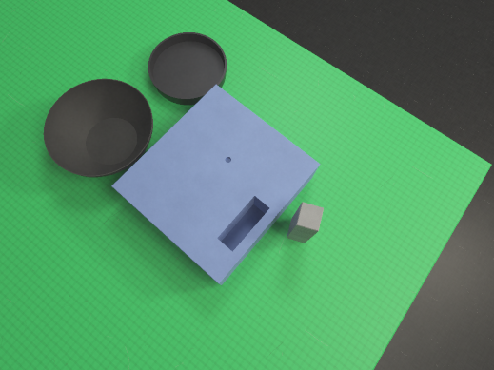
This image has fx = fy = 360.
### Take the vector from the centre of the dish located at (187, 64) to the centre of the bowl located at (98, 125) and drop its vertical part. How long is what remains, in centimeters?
17

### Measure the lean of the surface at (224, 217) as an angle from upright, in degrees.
90

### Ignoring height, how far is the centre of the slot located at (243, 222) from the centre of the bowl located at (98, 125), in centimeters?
24

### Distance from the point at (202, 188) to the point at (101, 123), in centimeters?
21

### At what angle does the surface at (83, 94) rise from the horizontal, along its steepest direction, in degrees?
64

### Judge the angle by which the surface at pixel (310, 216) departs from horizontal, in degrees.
0

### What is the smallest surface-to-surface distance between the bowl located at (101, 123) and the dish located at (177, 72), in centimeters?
4

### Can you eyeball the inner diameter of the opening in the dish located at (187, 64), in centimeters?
12

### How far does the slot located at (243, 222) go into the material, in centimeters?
5

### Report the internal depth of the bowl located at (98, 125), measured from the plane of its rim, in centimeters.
5

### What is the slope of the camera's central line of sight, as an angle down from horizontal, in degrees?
73

